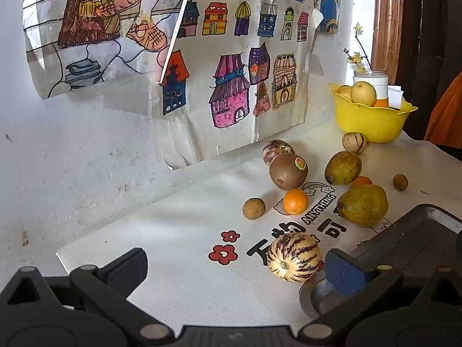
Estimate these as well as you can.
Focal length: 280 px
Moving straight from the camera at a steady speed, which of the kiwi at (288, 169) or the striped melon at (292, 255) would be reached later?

the kiwi

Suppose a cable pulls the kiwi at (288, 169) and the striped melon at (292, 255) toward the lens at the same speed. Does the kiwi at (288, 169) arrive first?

no

